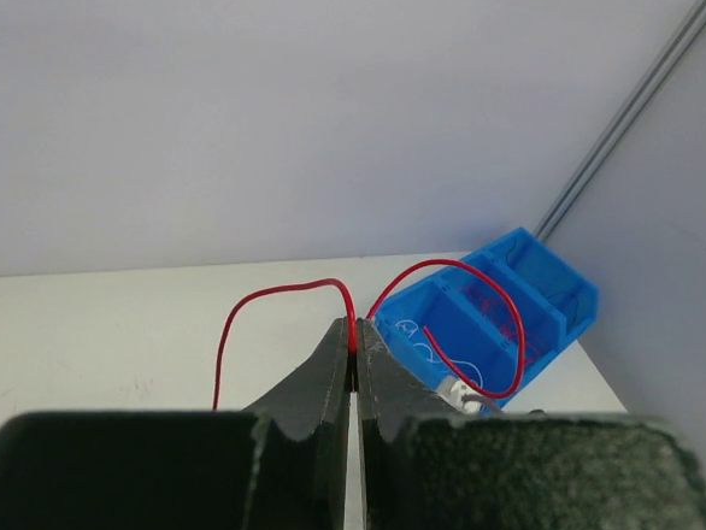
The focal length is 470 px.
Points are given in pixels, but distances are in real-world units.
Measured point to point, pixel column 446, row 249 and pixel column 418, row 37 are 50 cm apart.
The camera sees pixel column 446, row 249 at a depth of 106 cm.
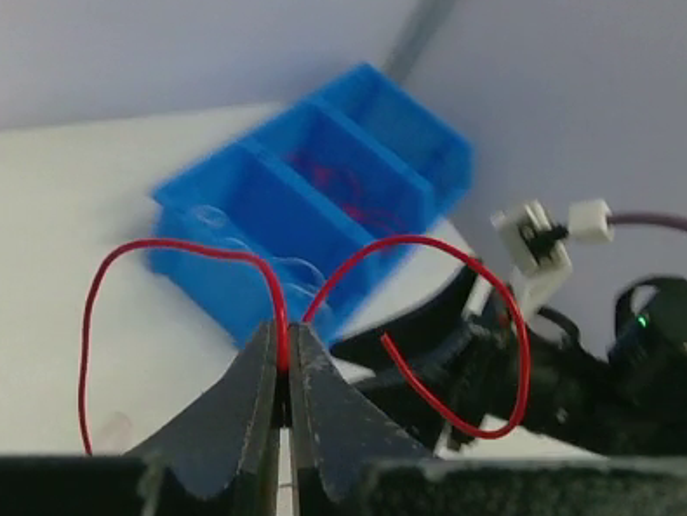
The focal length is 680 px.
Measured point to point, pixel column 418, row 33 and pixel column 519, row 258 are 75 cm apart.
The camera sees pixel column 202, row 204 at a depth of 80 cm.
